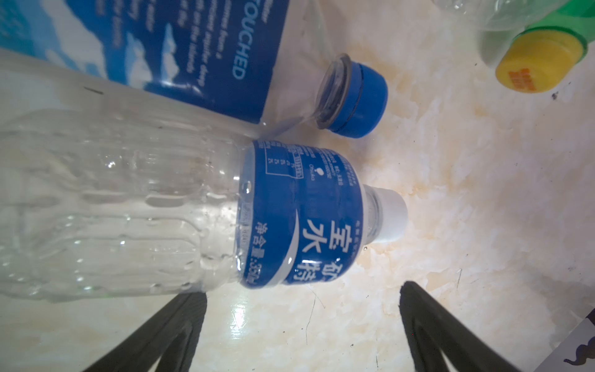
I'm aiming for the yellow cap: left or right from here?
=> right
Specify the displacement of the fingertips to the blue label at (193, 50), resolved along the gripper's left-right, up-down and forward-back axes. A rough figure will do.
=> The move is 0.03 metres to the left, 0.09 metres up and 0.00 metres forward.
How far is the yellow cap from me, looking through this camera? A rough figure will do.
=> The camera is 0.11 metres from the yellow cap.
TCP to the blue-capped bottle at (238, 66), side/vertical/depth components? A rough figure will do.
=> 0.02 metres to the left, 0.09 metres up and 0.00 metres forward, gripper frame.
Give the vertical distance between the gripper's pointing direction and the yellow cap in the hand-mounted camera view. A rough figure will do.
=> Move 0.09 metres up.
